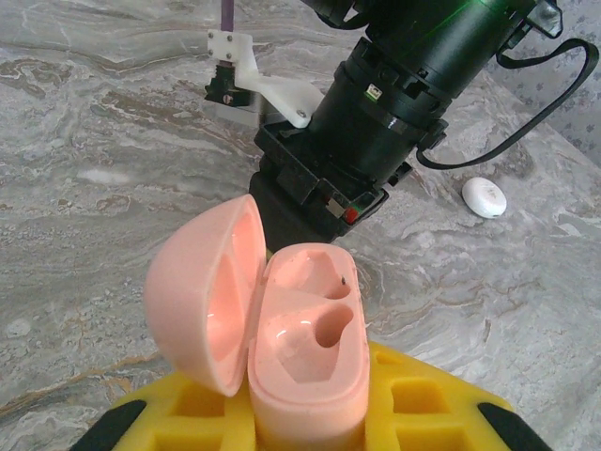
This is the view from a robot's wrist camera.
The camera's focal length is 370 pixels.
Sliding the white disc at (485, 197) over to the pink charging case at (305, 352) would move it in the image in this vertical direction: down.
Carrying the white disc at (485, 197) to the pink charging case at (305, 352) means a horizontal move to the left in the frame.
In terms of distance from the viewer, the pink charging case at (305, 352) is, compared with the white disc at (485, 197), closer.
